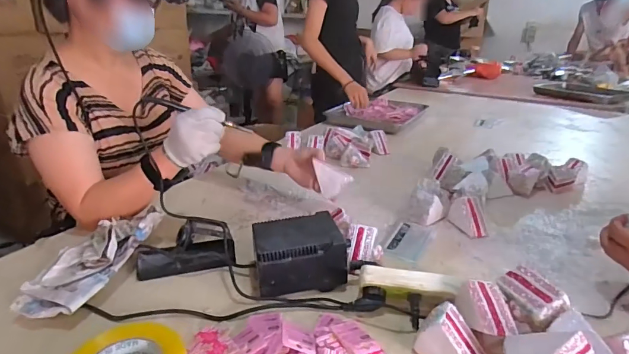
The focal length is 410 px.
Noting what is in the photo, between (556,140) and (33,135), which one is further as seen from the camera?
(556,140)

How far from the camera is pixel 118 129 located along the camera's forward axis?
36.57 inches

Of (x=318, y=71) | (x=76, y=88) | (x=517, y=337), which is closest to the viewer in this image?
(x=517, y=337)

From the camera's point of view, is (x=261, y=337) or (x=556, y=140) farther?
(x=556, y=140)

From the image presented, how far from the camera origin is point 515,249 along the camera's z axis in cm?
82.5

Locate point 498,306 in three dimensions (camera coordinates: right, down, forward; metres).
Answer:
(0.249, 0.175, 0.548)

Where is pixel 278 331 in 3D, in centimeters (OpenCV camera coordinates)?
(-4.8, 20.5, 53.8)

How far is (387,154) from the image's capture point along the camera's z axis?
4.491ft

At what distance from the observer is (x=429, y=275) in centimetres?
60.6

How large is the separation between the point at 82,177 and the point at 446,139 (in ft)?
4.657

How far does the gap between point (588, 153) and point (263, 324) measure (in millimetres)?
1532

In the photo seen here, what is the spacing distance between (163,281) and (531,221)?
0.813 metres

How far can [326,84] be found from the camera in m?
1.996

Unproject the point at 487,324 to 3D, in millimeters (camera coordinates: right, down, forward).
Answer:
(225, 191, 527)

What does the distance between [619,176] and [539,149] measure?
0.317m

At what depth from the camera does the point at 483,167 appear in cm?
112.0

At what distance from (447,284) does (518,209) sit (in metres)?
0.514

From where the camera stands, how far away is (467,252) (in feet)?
2.598

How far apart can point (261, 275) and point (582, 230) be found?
0.749 m

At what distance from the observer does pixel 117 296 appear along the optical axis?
0.645 m

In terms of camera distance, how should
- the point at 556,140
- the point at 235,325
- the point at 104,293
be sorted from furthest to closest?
the point at 556,140
the point at 104,293
the point at 235,325

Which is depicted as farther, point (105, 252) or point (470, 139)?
point (470, 139)

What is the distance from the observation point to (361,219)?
3.019ft
